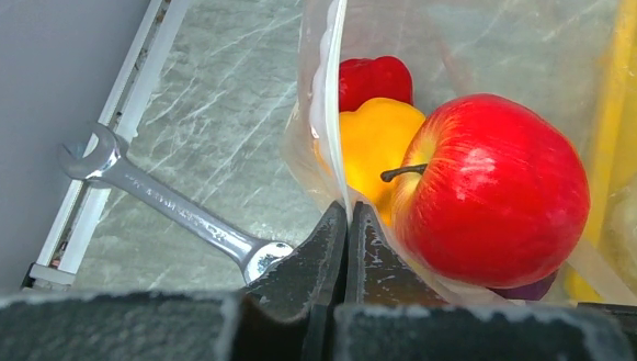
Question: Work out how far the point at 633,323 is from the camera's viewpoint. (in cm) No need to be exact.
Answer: Somewhere near 8 centimetres.

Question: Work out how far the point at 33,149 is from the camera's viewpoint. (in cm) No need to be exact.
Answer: Somewhere near 39 centimetres.

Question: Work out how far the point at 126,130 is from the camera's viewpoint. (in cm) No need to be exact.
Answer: Somewhere near 41 centimetres.

